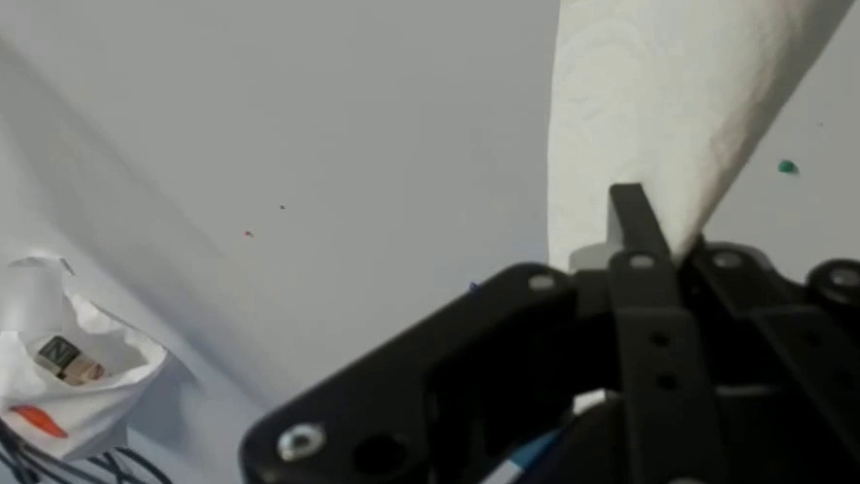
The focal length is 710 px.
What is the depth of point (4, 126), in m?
0.583
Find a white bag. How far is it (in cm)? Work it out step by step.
Location: (66, 416)
Edges: (0, 315), (125, 419)
Span in pixels = sqrt((125 - 0)**2 + (419 - 315)**2) = 163 px
True span ~ 16.8 cm
Distance from the camera = focal length * true span / span in pixels = 710 * 16.8 / 163 = 73.2 cm
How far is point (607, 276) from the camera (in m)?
0.136
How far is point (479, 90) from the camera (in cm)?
38.4
